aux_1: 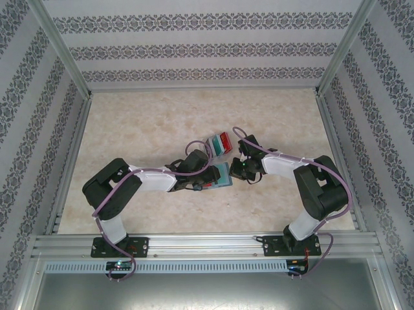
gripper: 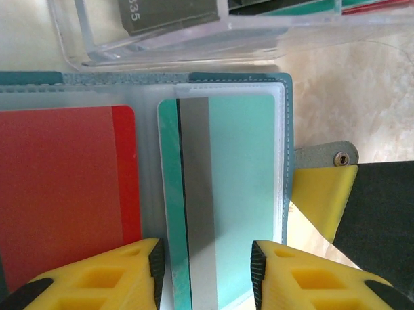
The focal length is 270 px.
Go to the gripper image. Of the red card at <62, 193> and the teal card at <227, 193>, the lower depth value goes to the red card.
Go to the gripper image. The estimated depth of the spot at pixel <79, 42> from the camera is 7.5 cm.
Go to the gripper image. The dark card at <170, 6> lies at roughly 6.6 cm from the camera.
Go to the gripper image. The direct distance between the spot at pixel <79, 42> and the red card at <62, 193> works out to 4.3 cm.
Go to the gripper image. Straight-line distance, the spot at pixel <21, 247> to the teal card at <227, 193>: 6.6 cm.
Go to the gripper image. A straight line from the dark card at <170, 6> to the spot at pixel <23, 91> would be 4.2 cm long.
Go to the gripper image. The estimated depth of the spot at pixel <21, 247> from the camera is 6.3 cm.
